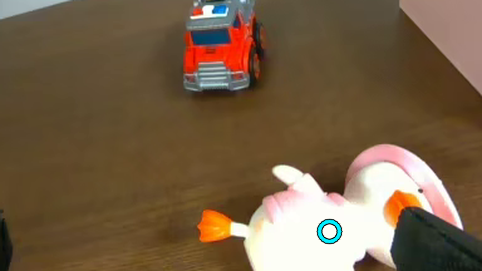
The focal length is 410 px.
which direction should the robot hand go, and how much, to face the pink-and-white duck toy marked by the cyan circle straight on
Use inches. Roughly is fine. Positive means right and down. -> (+2, +3)
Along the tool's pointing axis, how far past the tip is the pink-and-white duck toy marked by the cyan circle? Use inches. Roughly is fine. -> 3
